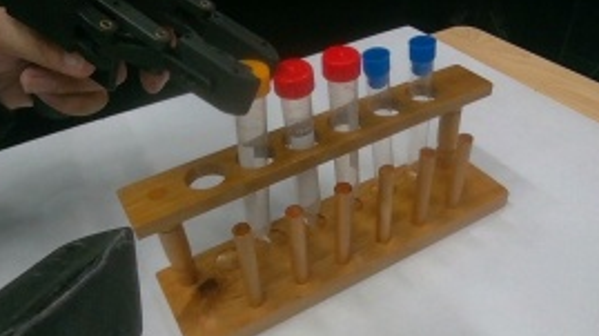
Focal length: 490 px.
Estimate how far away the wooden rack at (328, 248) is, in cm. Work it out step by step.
Physical span: about 21.0 cm
Edges: (159, 275), (466, 134)
Span in the image = sqrt((466 - 159)^2 + (275 - 134)^2) = 338 px
Depth = focal length * physical span / span in the image = 490 * 21.0 / 338 = 30.4 cm
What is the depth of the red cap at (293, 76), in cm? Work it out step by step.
Physical span: about 2.0 cm
Edges: (293, 58), (293, 99)
Span in the image = 99 - 58 = 41 px
Depth = focal length * physical span / span in the image = 490 * 2.0 / 41 = 23.9 cm
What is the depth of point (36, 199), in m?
0.391
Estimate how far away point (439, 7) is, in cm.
150.6
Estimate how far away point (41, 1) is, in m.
0.199
